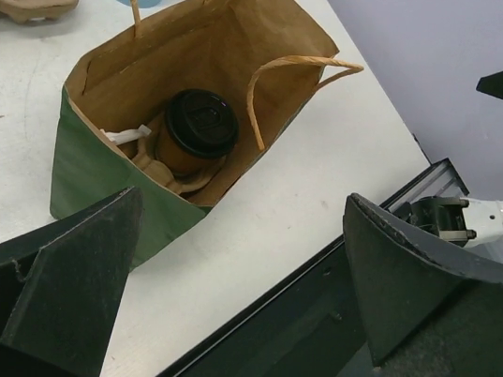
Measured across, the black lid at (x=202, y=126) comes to 0.087 metres.
